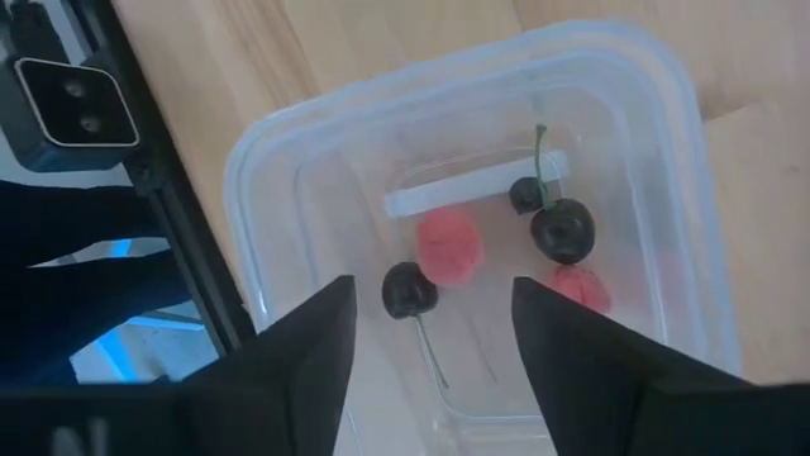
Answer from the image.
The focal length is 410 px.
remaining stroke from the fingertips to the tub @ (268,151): 2.0 centimeters.
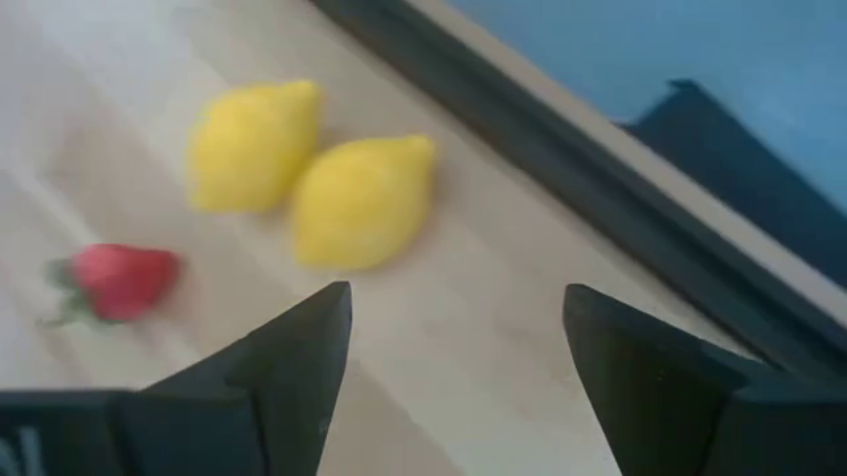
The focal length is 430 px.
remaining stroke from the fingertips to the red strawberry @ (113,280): 5.5 centimeters.
